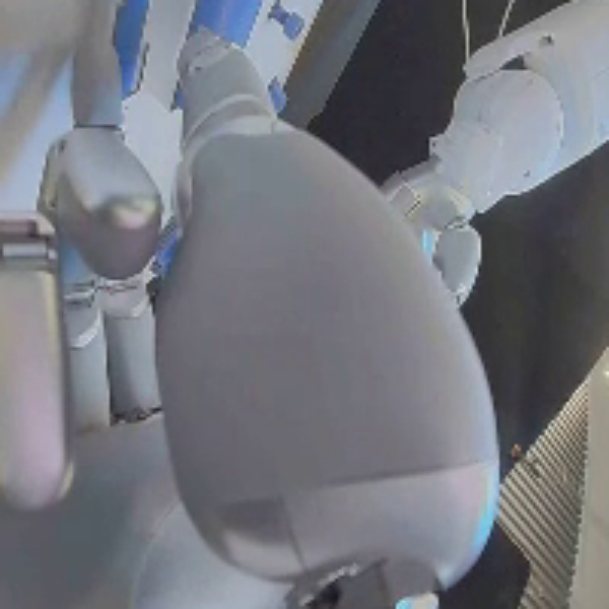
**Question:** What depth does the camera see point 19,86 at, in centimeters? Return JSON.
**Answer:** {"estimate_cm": 9.4}

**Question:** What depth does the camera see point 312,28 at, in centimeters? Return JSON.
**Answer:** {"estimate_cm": 36.2}

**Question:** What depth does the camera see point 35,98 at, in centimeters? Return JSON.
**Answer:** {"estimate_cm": 10.3}

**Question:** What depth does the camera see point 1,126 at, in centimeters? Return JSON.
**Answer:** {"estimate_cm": 9.7}

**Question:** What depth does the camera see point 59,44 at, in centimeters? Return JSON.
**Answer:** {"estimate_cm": 9.8}

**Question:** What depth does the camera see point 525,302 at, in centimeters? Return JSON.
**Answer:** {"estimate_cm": 104.6}

